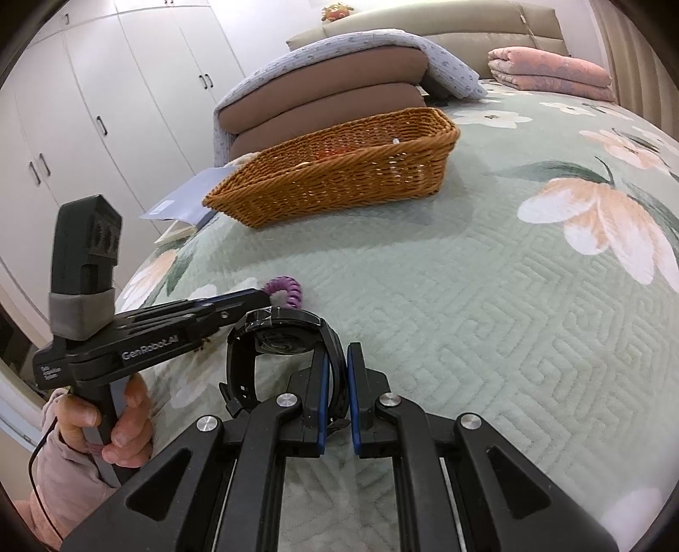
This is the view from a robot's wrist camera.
closer: the black round-faced wristwatch at <283, 338> or pixel <206, 153>: The black round-faced wristwatch at <283, 338>.
closer: pixel <225, 429> or pixel <190, 130>: Pixel <225, 429>.
closer: pixel <255, 385> or pixel <494, 142>: Pixel <255, 385>.
closer: pixel <358, 172> or pixel <523, 365>: Pixel <523, 365>.
distance pixel <255, 385> to the black round-faced wristwatch at <283, 338>: 5.1 cm.
